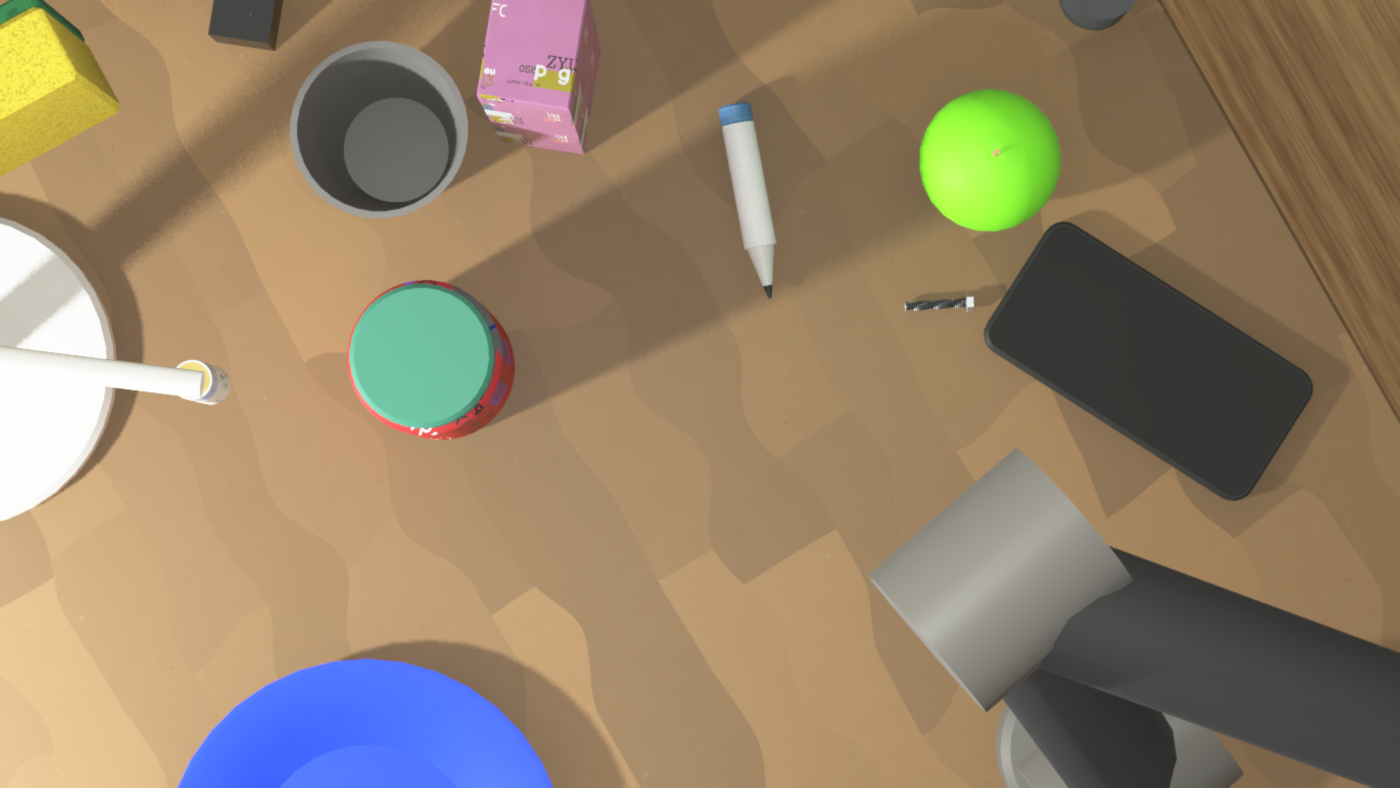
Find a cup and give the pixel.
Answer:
(379, 129)

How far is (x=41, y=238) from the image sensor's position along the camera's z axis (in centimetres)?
163.3

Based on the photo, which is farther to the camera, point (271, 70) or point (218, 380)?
point (271, 70)

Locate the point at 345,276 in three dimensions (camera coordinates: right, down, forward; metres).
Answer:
(-0.161, -0.053, 1.644)

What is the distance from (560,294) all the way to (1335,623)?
382 mm

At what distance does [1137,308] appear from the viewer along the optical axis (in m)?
1.64

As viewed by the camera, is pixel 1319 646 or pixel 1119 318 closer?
pixel 1319 646

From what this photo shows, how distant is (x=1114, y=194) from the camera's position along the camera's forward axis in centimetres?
164.5

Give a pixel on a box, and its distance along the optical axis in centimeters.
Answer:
[540, 72], 146.4 centimeters

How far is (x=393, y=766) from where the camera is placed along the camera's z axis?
163.3 cm

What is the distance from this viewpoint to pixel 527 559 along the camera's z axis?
5.380 ft

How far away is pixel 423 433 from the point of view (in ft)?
5.03

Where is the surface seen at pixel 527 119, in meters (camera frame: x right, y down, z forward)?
(-0.073, -0.116, 1.528)

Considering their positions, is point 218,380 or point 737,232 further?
point 737,232

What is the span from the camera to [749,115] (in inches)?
64.35

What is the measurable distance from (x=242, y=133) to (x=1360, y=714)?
0.63m

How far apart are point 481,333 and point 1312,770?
43.5cm

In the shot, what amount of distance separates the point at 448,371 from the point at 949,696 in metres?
0.29

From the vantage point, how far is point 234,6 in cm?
162.1
